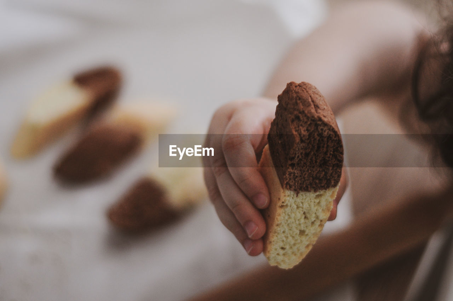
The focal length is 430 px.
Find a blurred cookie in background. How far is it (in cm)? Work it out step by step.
Position in the image: (113, 141)
Edge pixels: (57, 178), (169, 104)
Span in the image = √((169 − 57)² + (178 − 104)²) = 134 px
Physical span ≈ 8.0 cm
Depth = focal length × physical span / span in the image = 430 × 8.0 / 134 = 25.7 cm
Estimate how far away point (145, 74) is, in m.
0.283
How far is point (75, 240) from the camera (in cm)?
23.4
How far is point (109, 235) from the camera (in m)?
0.236
